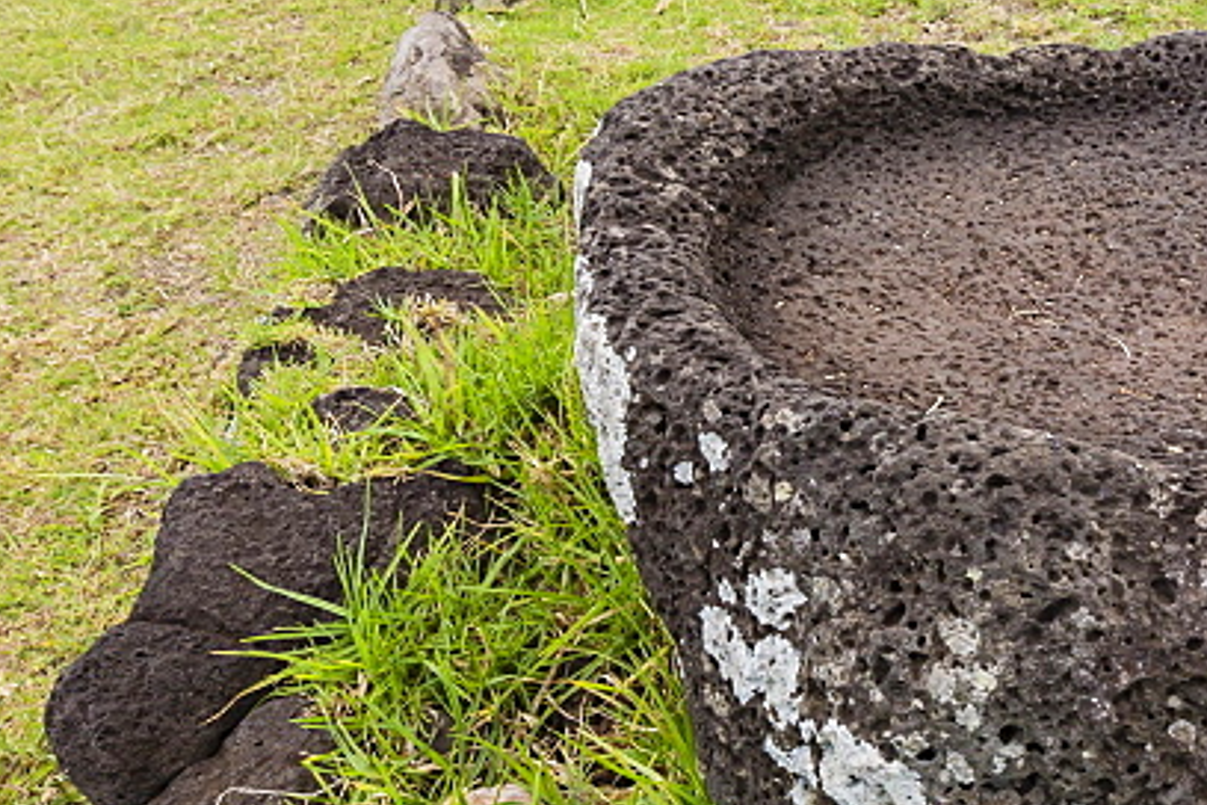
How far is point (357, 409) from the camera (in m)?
3.02
